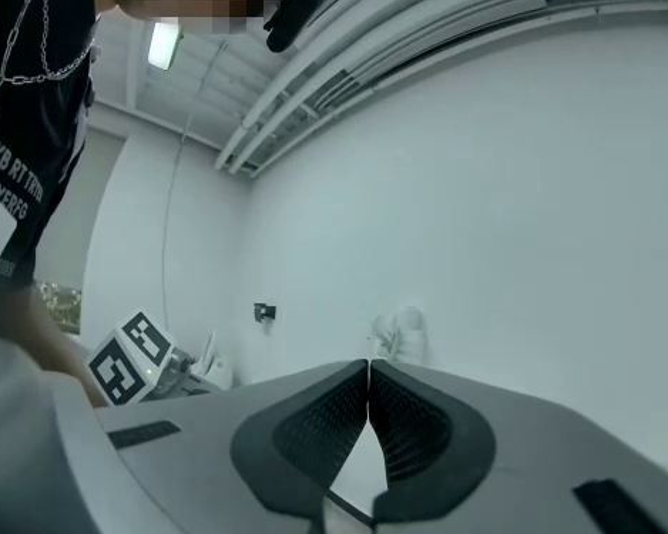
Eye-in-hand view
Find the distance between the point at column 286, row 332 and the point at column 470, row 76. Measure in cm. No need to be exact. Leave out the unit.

178

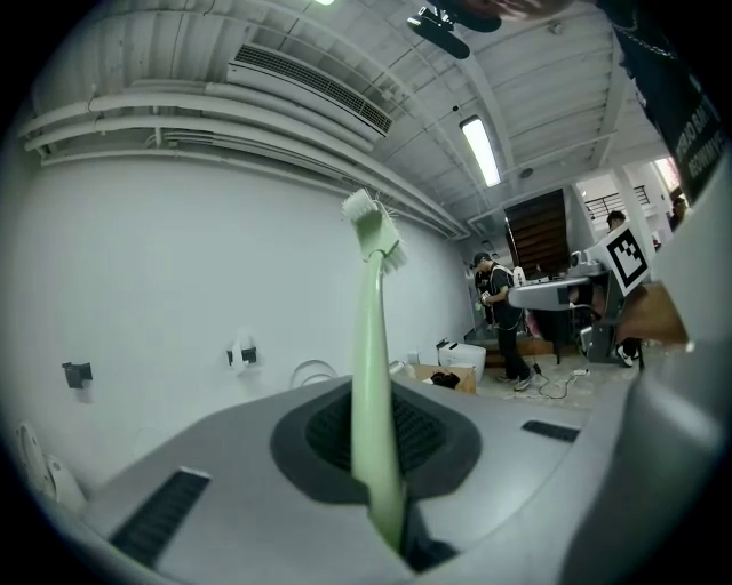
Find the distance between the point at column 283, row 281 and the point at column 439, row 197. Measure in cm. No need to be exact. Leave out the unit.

278

